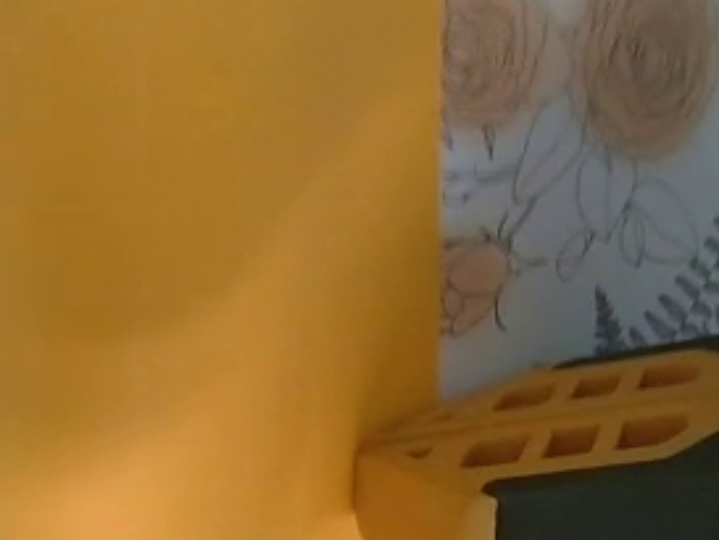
From the lens, point [314, 217] is about 158 mm away.
Point [470, 509] sits 139 mm from the camera.
The nearer to the camera, of point [9, 409] and point [380, 330], is point [9, 409].
The camera depth at point [414, 354] is 176 mm.
Point [506, 204] is more remote from the camera than point [330, 114] by 25 mm.
Point [414, 354] lies at a distance from point [314, 217] of about 33 mm.
The segment joining point [9, 409] and point [380, 330] has a length of 60 mm.
